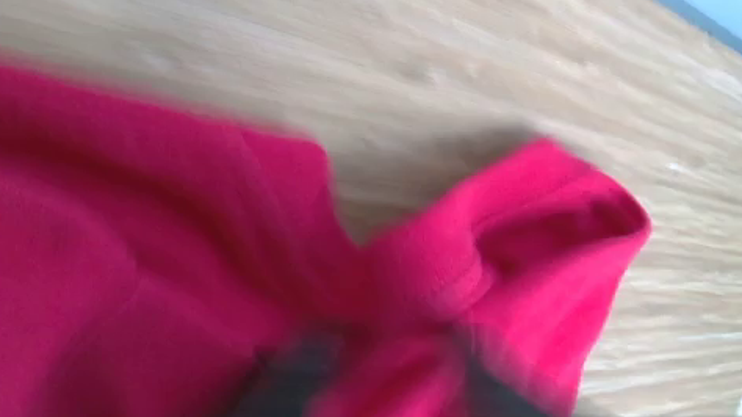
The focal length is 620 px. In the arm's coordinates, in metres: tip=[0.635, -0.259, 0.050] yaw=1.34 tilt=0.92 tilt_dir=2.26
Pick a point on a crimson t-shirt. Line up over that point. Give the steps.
Crimson t-shirt: pixel (58, 251)
Where the gripper would land: (383, 326)
Offset right in the image ≈ -0.068 m
Offset up in the image ≈ 0.025 m
Image right, in the arm's axes = (cos(yaw), sin(yaw)) = (cos(1.34), sin(1.34)) = (0.229, 0.973)
Image up, in the arm's axes = (-sin(yaw), cos(yaw)) = (-0.973, 0.229)
Move = offset right * image right + offset up * image up = -0.068 * (0.229, 0.973) + 0.025 * (-0.973, 0.229) = (-0.040, -0.060) m
Target = tip + move = (0.635, -0.259) + (-0.040, -0.060) = (0.595, -0.319) m
Distance to move = sqrt((-0.040)^2 + (-0.060)^2) = 0.072 m
Already lined up (within 0.02 m)? 0.072 >= 0.02, so no
